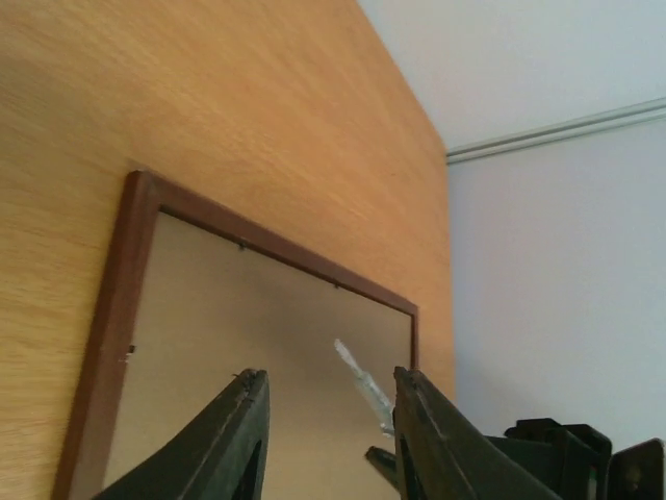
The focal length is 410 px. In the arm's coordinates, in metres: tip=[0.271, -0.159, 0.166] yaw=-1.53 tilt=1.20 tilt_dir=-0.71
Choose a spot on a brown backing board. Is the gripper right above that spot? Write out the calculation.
Brown backing board: at (149, 195)
Where the gripper would land: (13, 377)
Gap right in the image: about 0.040 m
Gap up in the image: about 0.097 m
Image right, in the arm's axes = (cos(yaw), sin(yaw)) = (cos(-1.53), sin(-1.53)) = (0.041, -0.999)
Image up, in the arm's axes = (-sin(yaw), cos(yaw)) = (0.999, 0.041)
Move = gap right * image right + gap up * image up = 0.040 * (0.041, -0.999) + 0.097 * (0.999, 0.041) = (0.099, -0.036) m
Goal = tip + move = (0.271, -0.159) + (0.099, -0.036) = (0.370, -0.195) m
Distance to move = sqrt(0.099^2 + (-0.036)^2) = 0.105 m
Lined up (within 0.02 m)? 0.105 >= 0.02, so no
